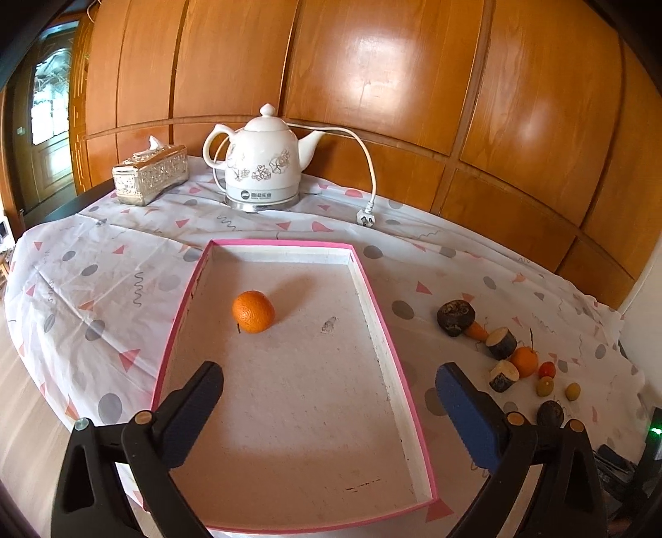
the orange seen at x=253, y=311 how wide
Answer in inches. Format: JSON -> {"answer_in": 1.4}
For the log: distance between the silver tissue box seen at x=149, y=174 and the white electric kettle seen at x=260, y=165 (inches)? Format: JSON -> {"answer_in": 10.5}
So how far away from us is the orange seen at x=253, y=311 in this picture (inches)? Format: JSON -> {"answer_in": 8.2}
